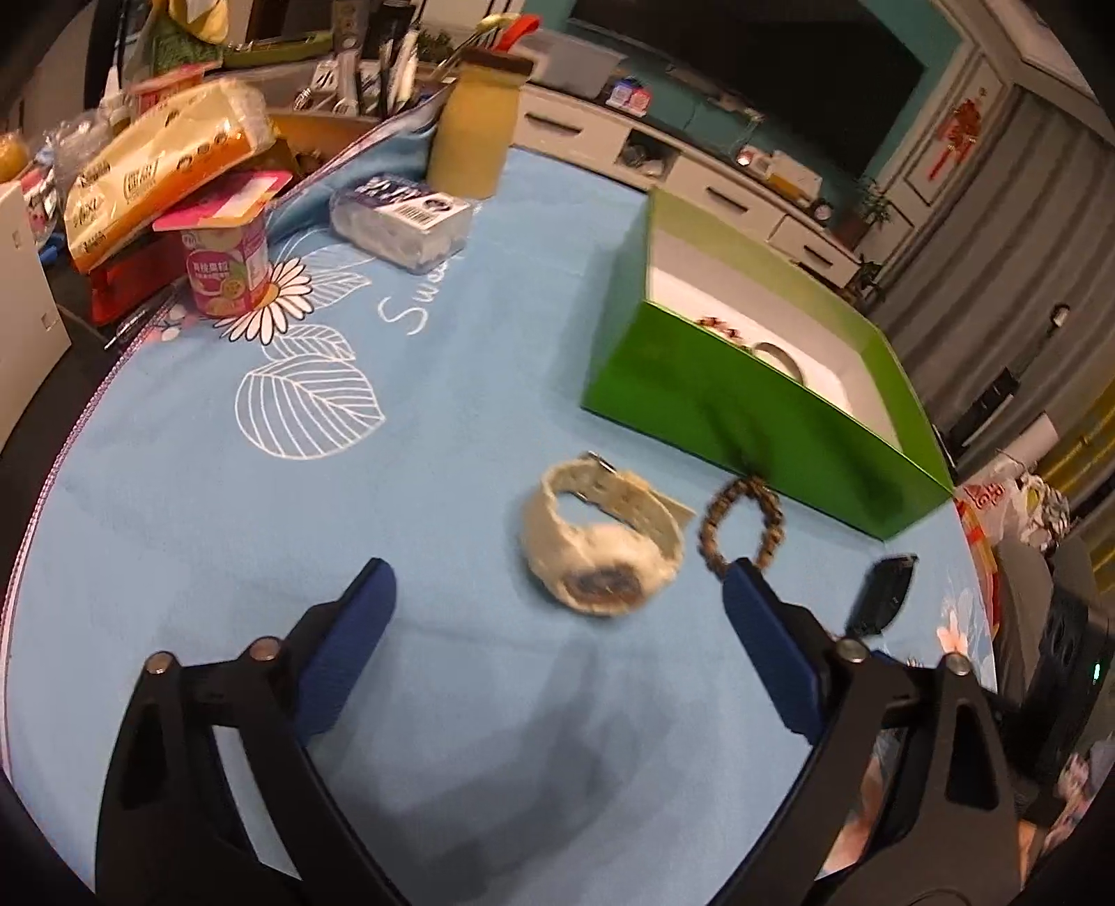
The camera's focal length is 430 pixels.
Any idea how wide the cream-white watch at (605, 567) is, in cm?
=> 6.0 centimetres
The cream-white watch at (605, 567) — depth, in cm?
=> 13.9 centimetres
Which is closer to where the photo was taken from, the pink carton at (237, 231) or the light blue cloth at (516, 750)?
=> The light blue cloth
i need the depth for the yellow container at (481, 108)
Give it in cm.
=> 26.6 centimetres
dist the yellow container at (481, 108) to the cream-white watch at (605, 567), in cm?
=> 34.6 centimetres
